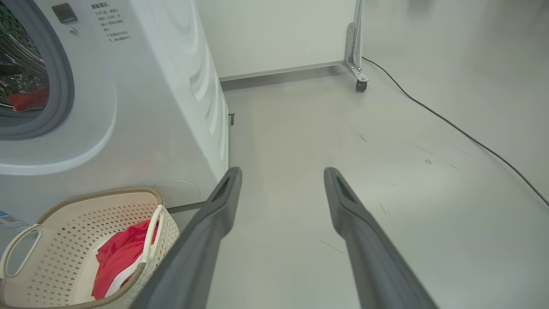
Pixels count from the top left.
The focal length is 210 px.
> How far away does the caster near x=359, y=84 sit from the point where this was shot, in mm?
848mm.
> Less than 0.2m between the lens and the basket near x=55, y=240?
No.
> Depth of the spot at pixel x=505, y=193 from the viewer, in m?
0.476m.
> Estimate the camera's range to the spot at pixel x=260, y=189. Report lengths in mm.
569mm.
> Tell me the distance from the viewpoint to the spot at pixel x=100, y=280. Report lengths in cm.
37.2cm.
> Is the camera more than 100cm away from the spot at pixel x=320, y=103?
No.
